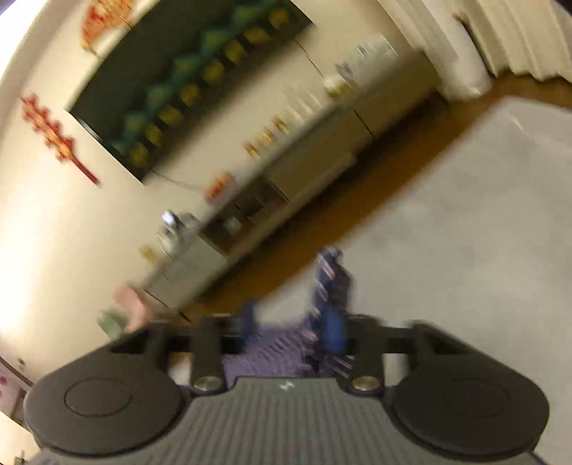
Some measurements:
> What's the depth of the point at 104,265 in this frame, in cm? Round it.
Looks like 187cm.
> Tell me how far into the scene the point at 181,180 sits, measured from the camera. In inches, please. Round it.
65in or so.
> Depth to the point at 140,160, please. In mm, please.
I'd say 1458mm.
